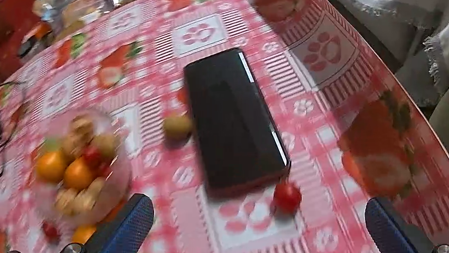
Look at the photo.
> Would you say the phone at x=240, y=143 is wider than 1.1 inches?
yes
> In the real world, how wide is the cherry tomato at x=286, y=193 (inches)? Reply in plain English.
0.8 inches or so.
